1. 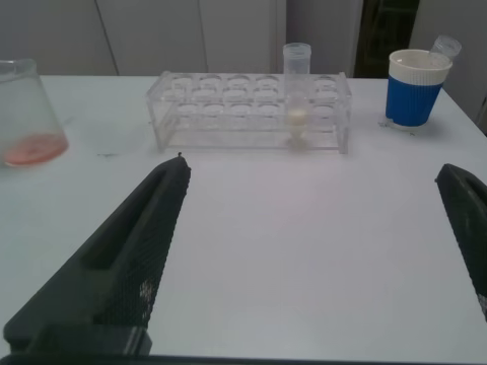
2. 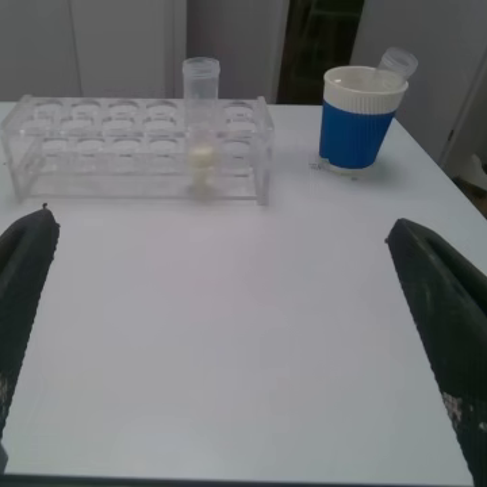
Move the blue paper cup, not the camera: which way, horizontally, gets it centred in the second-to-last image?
left
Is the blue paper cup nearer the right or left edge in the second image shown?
right
